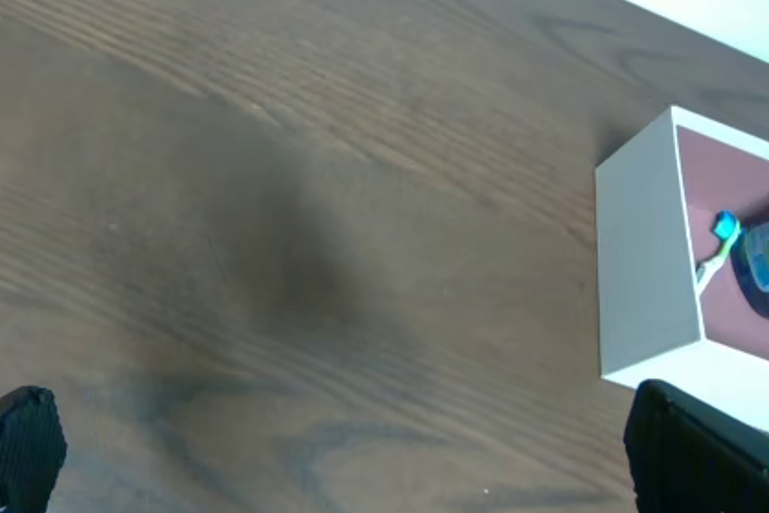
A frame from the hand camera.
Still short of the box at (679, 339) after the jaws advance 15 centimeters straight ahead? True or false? true
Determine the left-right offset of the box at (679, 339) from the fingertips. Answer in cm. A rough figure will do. 21 centimeters right
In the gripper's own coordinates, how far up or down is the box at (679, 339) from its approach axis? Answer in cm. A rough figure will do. 16 centimeters down
